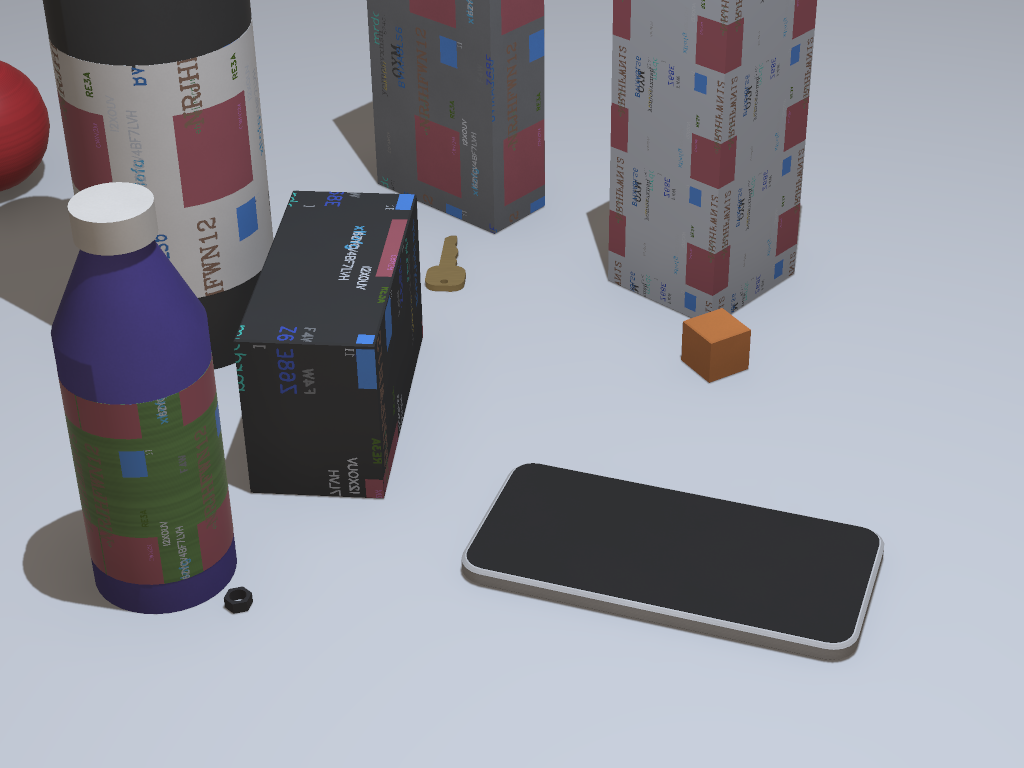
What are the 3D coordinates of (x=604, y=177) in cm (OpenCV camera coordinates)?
(5.1, -11.3, 102.3)

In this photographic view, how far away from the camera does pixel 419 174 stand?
99.1 centimetres

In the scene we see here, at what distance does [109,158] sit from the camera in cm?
80.7

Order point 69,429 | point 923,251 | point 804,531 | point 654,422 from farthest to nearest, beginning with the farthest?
1. point 923,251
2. point 654,422
3. point 804,531
4. point 69,429

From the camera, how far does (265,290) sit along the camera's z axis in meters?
0.78

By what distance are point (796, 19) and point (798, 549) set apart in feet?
0.83

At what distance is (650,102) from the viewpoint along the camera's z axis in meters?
0.86

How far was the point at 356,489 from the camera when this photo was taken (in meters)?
0.78

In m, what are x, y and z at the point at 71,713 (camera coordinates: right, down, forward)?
(-0.161, 0.120, 0.681)

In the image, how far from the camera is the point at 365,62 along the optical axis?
1153mm

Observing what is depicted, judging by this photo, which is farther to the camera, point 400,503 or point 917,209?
point 917,209

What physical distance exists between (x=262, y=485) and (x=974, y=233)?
407mm

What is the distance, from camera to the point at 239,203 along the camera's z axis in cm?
83.5

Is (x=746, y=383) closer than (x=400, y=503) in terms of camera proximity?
No

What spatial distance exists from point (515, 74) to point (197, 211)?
0.644 ft

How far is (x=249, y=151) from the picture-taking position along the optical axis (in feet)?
2.73

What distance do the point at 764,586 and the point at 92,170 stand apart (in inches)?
13.51
